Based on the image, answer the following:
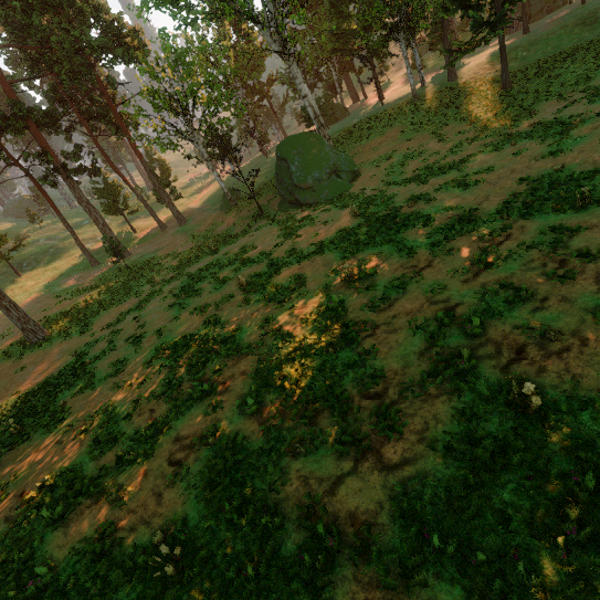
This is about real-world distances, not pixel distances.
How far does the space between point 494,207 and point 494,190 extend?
1977mm

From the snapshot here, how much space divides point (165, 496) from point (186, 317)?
428 inches

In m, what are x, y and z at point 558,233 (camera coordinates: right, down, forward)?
(8.98, -2.28, 12.26)

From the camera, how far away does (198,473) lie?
935 cm

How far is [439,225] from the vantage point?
16.2m

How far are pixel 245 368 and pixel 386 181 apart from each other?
19.1m

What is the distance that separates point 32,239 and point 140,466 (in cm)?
5550

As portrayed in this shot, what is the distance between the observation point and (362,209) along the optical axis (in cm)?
2214

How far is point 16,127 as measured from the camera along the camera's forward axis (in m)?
32.8

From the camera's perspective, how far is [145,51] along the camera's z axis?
35448 mm

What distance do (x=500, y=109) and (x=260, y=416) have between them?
93.6 feet

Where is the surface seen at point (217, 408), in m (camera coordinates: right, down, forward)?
(-2.69, 3.54, 11.38)

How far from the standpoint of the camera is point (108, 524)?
29.8 ft

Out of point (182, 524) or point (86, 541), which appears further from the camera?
point (86, 541)

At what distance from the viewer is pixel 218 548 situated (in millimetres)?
7410

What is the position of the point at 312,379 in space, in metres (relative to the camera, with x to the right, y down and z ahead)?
(0.38, 2.44, 10.67)

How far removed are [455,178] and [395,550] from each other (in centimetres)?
2028

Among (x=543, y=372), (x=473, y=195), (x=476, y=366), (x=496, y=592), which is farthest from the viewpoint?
(x=473, y=195)

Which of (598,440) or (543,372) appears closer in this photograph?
(598,440)

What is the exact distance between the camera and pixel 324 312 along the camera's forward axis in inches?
542

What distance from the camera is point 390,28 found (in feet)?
105

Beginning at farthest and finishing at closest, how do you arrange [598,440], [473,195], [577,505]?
[473,195], [598,440], [577,505]
